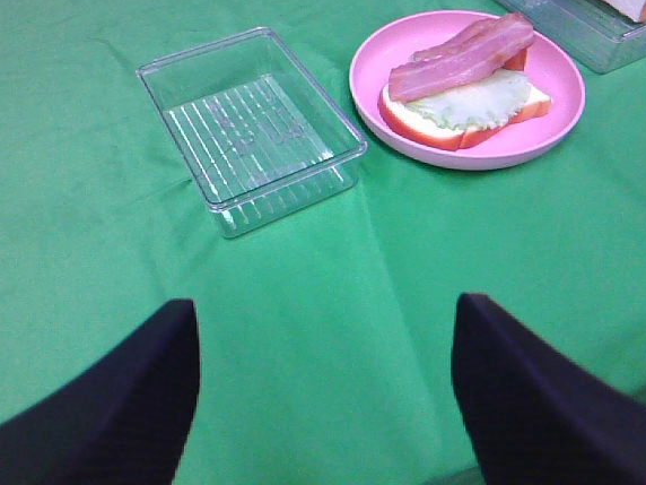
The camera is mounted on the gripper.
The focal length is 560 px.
Is the pink meat strip at <485, 50> sitting left or right of the fingertips?
Answer: It's right for the pink meat strip at <485, 50>.
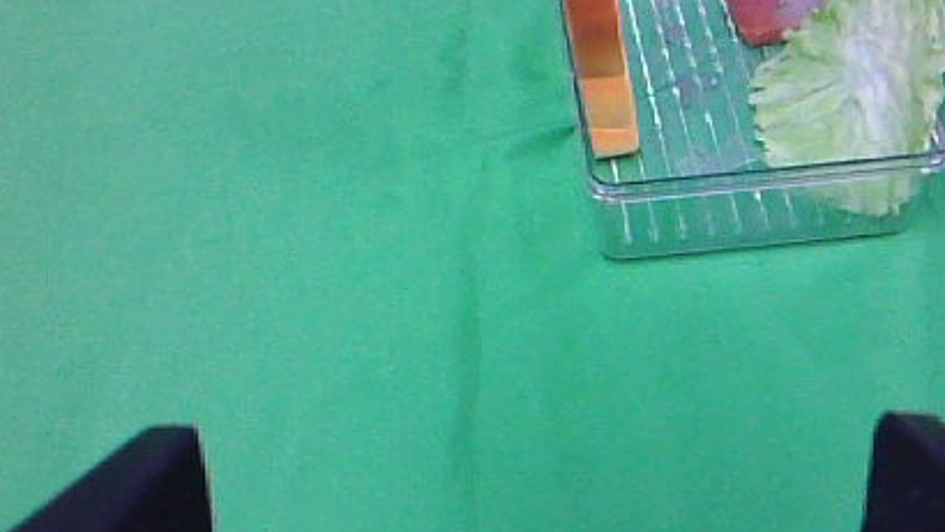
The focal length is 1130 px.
Is the ruffled pale green lettuce leaf at <851, 88> sitting left or right of the fingertips?
Answer: It's right for the ruffled pale green lettuce leaf at <851, 88>.
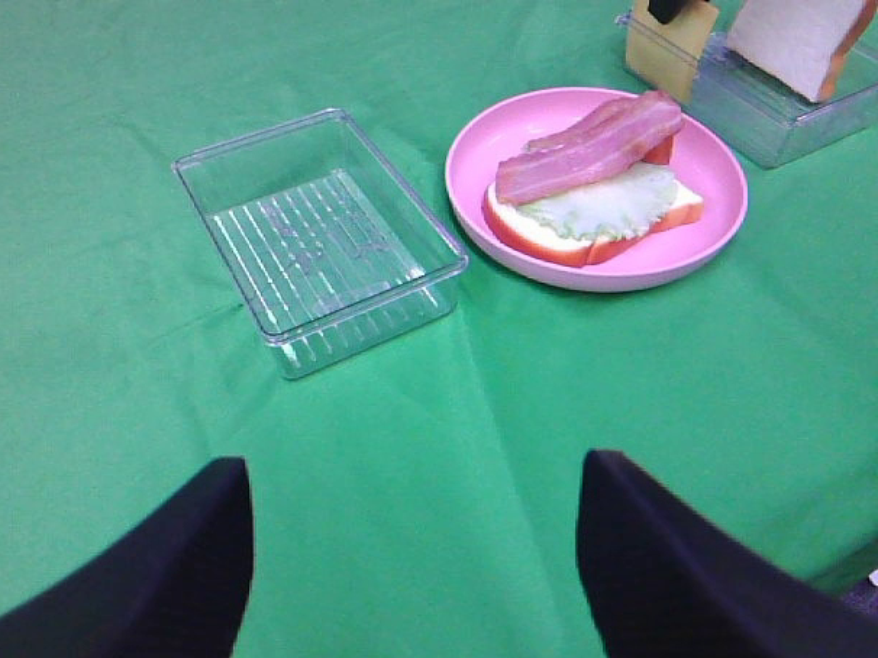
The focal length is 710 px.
Is the pink meat strip at <619, 141> sitting left or right of the fingertips?
Answer: It's right for the pink meat strip at <619, 141>.
